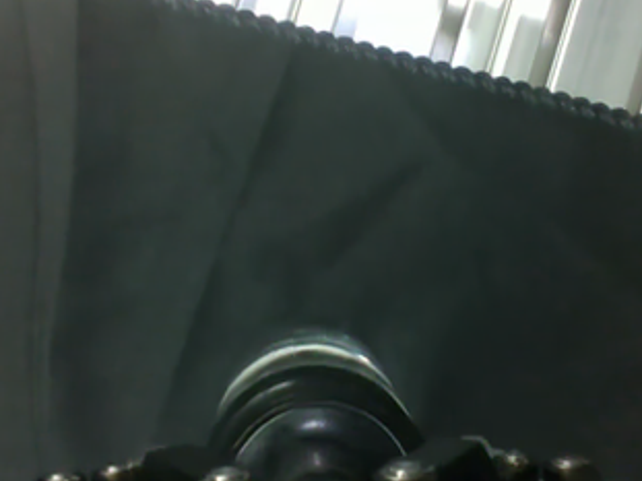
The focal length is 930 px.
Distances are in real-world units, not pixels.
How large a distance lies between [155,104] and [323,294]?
0.096 m

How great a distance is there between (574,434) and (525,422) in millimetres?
20

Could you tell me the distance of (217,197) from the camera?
0.353 m

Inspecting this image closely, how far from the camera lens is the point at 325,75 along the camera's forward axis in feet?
1.152

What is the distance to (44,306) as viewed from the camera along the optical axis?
35.3 centimetres

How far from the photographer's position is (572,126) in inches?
13.91

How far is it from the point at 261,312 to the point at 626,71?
167 mm

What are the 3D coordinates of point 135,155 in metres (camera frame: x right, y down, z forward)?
(-0.070, -0.032, 0.351)

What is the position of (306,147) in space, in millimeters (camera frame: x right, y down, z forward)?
(-6, -35, 353)

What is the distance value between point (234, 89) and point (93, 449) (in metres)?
0.145

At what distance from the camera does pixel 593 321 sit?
1.178ft

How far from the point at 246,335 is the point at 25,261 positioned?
0.087m

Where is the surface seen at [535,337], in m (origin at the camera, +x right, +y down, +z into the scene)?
(0.082, 0.037, 0.359)

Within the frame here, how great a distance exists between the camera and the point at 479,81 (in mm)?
352

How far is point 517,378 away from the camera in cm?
36.0

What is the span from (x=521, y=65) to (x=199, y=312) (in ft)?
0.508

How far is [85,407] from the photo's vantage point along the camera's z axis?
1.165 ft

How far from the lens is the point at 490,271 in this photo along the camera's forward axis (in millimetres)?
357
